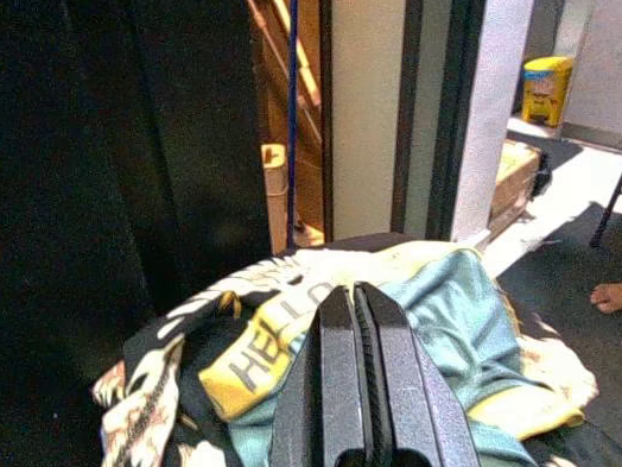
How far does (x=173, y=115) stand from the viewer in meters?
0.35

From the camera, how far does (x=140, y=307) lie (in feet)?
1.21

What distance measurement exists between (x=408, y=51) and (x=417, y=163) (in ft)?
0.81

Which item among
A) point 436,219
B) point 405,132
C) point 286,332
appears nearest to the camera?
point 286,332

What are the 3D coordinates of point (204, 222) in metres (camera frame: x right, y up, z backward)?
(-0.089, 0.009, -0.402)

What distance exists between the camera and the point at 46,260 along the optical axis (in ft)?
1.00

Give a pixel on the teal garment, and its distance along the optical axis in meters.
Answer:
[449, 315], 0.292 meters

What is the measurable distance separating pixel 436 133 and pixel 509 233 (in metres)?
0.56

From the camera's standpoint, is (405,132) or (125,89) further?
(405,132)

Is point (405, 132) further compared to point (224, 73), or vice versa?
point (405, 132)

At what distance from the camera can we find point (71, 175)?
0.989 feet

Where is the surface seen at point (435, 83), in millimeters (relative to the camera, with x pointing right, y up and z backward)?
(251, 303, -982)

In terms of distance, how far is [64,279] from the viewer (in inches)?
12.55

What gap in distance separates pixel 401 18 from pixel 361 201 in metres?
0.41

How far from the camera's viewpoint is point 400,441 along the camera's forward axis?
0.07 meters

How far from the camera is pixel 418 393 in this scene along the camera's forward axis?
0.249 ft

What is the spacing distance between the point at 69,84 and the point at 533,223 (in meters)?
1.46

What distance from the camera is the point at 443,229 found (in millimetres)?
1174
